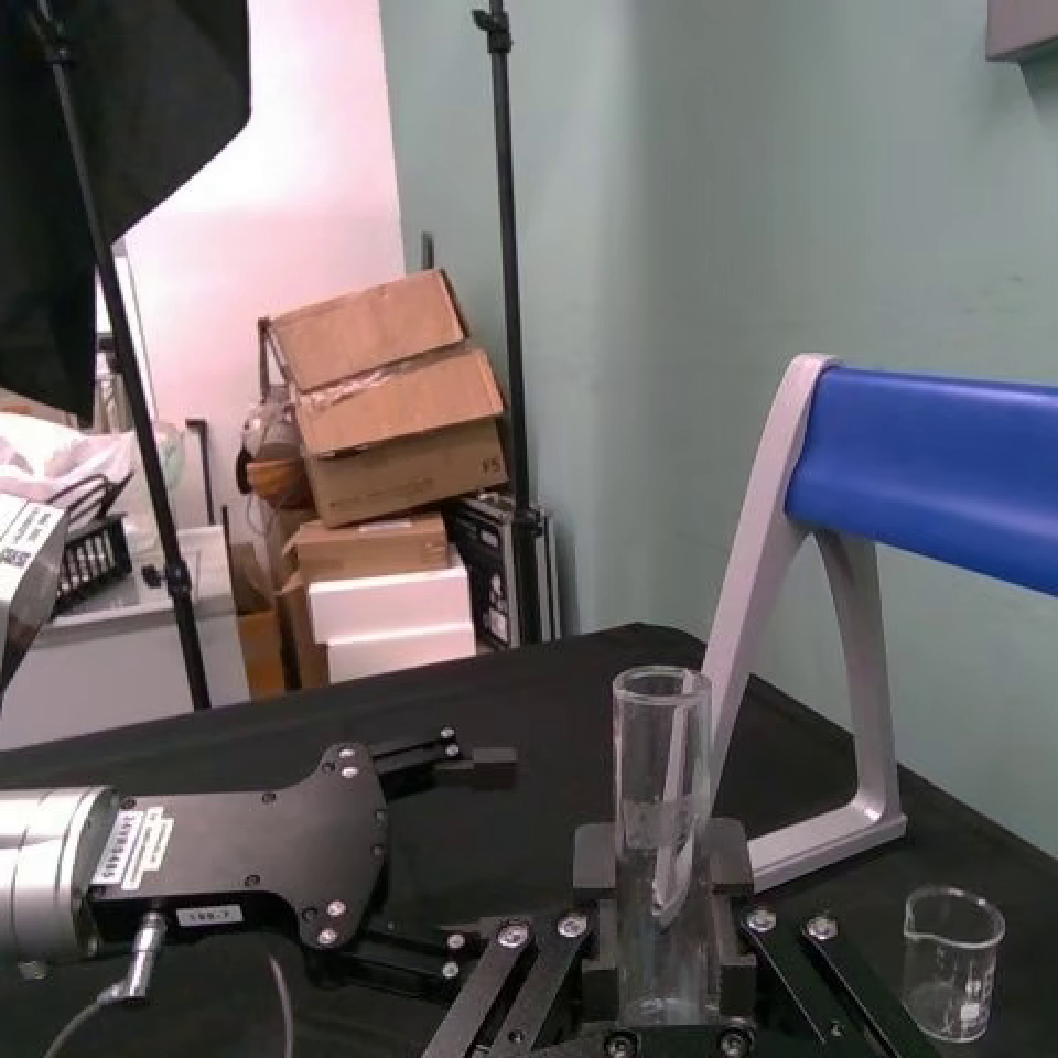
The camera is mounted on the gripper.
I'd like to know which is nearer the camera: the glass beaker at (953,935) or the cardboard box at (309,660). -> the glass beaker
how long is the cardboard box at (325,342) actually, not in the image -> 350 mm
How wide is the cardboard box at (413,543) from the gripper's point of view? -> 109 mm
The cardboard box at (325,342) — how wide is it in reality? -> 152 mm
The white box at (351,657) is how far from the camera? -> 1715 mm
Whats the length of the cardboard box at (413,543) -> 304 mm
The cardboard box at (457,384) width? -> 137 mm
